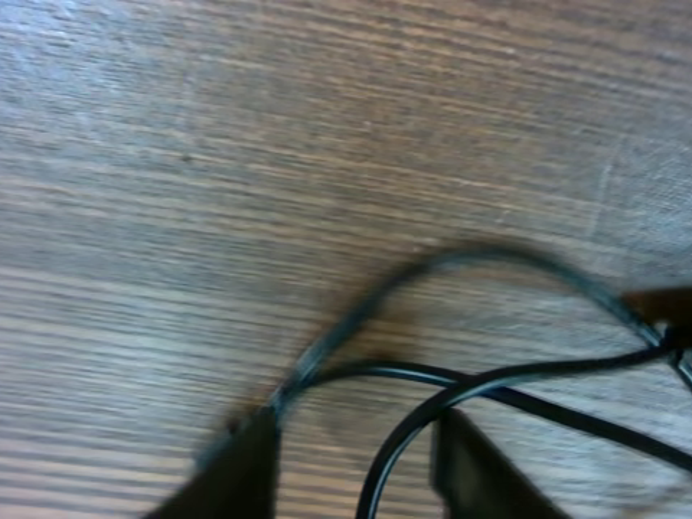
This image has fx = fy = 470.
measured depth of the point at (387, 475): 4.7 inches
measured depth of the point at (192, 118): 3.6 inches
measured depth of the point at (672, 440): 4.4 inches
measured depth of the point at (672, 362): 4.1 inches
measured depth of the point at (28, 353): 4.4 inches
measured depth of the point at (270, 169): 3.7 inches
